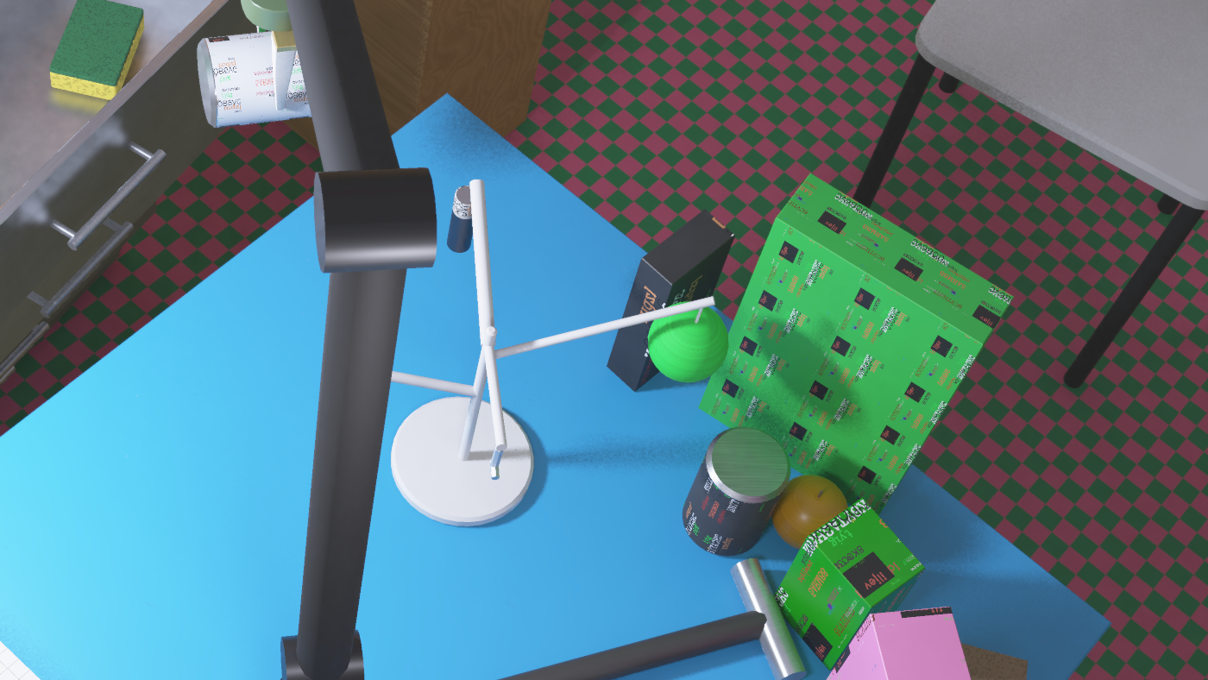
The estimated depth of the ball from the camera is 1.6 m.
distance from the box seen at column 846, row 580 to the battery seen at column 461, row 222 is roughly 0.4 m
